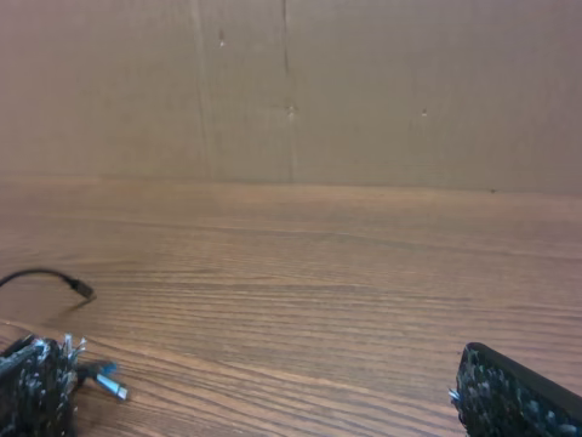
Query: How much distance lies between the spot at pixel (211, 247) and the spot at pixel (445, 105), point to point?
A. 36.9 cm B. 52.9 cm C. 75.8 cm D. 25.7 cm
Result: A. 36.9 cm
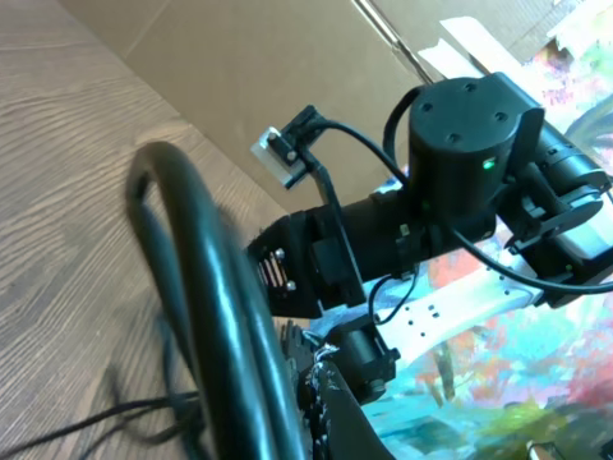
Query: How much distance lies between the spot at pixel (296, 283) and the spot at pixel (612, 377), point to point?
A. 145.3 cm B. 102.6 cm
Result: A. 145.3 cm
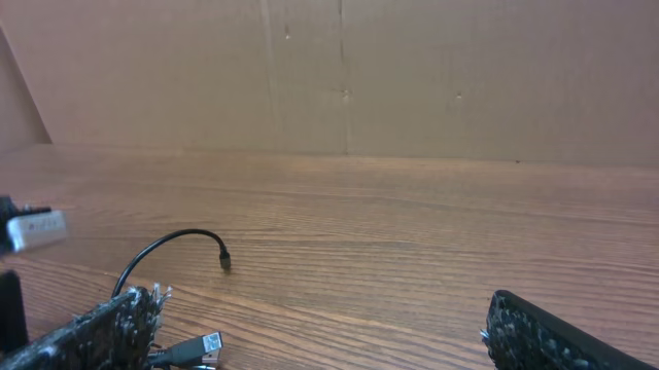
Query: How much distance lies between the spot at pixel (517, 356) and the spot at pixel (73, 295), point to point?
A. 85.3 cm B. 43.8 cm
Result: B. 43.8 cm
